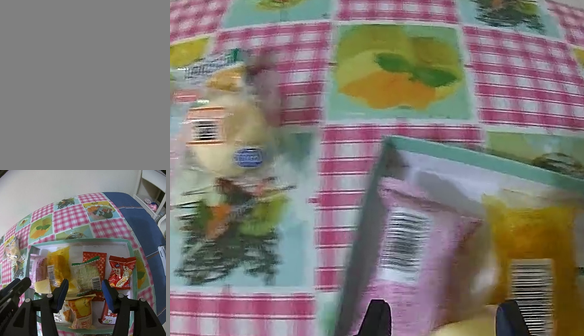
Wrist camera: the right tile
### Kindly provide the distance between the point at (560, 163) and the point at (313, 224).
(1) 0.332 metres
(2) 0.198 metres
2

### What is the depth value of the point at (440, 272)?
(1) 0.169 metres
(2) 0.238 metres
1

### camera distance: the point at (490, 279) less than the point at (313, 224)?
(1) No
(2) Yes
2

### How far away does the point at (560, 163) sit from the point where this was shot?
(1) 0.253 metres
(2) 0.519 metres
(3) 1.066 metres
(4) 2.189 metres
1

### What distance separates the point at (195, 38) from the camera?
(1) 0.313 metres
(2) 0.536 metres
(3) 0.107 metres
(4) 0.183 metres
1

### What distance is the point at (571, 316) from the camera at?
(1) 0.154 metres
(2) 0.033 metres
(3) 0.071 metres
1

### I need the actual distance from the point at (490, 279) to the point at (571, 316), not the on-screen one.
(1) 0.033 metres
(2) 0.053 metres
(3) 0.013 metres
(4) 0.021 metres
2

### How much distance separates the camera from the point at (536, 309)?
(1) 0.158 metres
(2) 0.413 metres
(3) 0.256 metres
1

